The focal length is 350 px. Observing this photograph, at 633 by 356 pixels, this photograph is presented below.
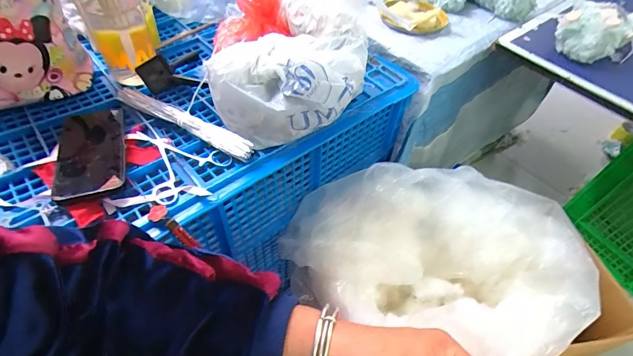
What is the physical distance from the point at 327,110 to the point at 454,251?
0.357 meters

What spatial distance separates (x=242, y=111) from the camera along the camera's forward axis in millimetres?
461

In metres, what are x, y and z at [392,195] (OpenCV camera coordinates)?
(0.115, 0.026, 0.533)

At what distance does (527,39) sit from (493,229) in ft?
1.226

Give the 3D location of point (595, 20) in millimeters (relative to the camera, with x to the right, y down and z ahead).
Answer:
(490, -276, 614)

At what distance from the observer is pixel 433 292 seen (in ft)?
1.995

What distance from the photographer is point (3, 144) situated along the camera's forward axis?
476 millimetres

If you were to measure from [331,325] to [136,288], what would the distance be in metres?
0.164

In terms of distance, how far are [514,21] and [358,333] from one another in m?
0.787

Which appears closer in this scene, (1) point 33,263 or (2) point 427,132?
(1) point 33,263

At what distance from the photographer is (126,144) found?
1.576ft

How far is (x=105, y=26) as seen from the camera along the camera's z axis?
538mm

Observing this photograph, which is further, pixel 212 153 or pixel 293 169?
pixel 293 169

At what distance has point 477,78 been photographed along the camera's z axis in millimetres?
758

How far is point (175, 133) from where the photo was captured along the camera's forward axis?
1.689ft

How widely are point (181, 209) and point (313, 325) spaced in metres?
0.239

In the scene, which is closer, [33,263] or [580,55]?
[33,263]

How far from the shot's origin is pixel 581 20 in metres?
0.618

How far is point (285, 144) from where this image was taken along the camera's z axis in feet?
1.614

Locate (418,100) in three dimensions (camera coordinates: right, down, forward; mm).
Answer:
(193, -146, 660)

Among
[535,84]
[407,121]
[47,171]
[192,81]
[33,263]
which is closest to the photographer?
[33,263]

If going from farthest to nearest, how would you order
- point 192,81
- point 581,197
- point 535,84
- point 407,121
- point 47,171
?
1. point 535,84
2. point 581,197
3. point 407,121
4. point 192,81
5. point 47,171

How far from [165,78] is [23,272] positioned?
41.6cm
